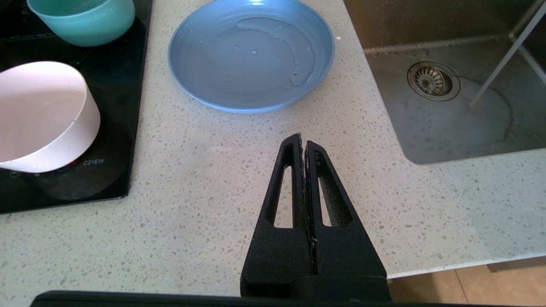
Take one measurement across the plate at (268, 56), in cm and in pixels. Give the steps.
True size ≈ 20.2 cm
Edge pixels: (168, 56), (333, 56)
Size in the image = 333 - 168 = 165 px
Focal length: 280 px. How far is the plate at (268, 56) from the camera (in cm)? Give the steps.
Depth = focal length * true size / size in the image = 280 * 20.2 / 165 = 34.3 cm
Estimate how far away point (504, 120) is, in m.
0.577
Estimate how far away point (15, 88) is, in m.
0.307
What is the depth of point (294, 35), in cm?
38.5
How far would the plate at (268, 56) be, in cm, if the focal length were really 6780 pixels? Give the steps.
Depth = focal length * true size / size in the image = 6780 * 20.2 / 165 = 830.0 cm
